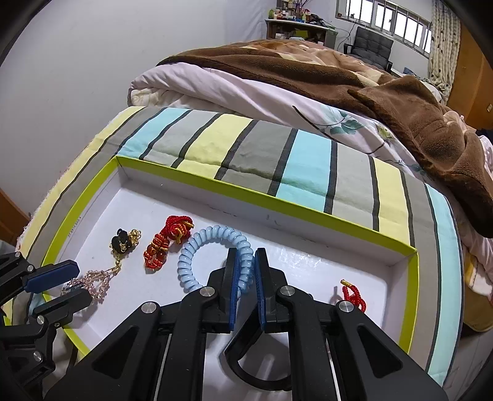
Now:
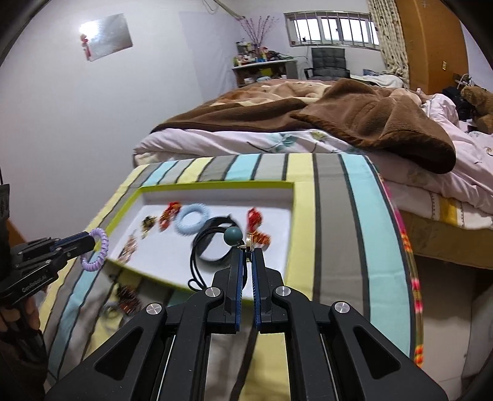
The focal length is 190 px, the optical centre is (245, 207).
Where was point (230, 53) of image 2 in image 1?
[267, 4]
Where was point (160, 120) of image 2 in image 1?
[172, 55]
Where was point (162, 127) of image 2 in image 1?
[174, 60]
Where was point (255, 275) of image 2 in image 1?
on the gripper
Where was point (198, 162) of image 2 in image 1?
[225, 123]
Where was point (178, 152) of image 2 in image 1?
[189, 95]
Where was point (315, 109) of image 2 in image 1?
[380, 96]
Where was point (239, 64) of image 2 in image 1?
[275, 17]
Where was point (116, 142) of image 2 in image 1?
[115, 72]
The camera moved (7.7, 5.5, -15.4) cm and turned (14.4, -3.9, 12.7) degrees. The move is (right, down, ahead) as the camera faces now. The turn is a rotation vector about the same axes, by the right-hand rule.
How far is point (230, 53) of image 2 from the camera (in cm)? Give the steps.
Same point in image 1: (267, 4)
Lens distortion: too large to triangulate
Depth ≈ 184.7 cm
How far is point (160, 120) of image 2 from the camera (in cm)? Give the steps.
Same point in image 1: (172, 55)
Lens distortion: too large to triangulate
Depth ≈ 139.1 cm
